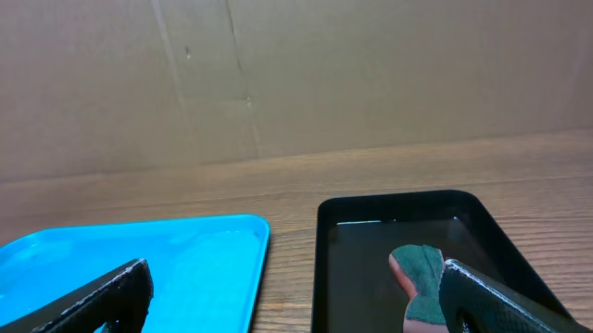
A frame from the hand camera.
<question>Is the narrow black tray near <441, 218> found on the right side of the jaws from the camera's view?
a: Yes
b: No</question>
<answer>a</answer>
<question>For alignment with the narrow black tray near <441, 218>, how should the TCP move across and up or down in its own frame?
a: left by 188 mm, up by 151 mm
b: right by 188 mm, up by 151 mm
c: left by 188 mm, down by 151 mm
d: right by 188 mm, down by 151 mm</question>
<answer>d</answer>
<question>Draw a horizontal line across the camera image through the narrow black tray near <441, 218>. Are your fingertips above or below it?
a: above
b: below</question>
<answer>b</answer>
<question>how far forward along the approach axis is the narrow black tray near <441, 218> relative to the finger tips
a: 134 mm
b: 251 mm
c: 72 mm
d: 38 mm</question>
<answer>b</answer>
